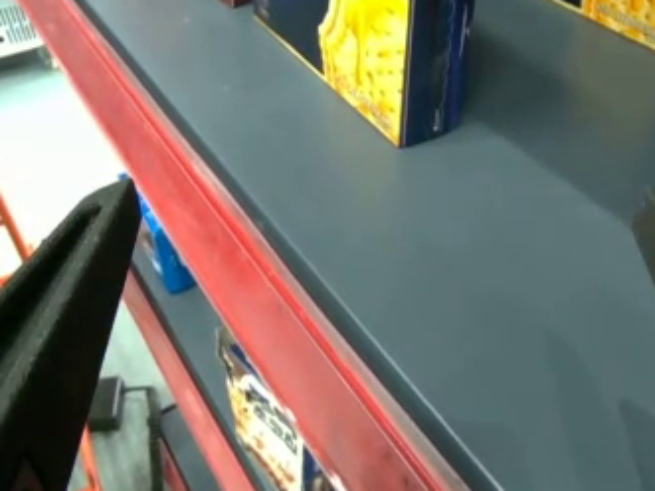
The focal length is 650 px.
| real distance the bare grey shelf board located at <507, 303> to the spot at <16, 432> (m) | 0.226 |
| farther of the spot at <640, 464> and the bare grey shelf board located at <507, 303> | bare grey shelf board located at <507, 303> |
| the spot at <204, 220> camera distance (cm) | 34.1 |
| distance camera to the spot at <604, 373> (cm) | 25.1 |
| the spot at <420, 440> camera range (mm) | 238 |
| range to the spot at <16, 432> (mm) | 78 |
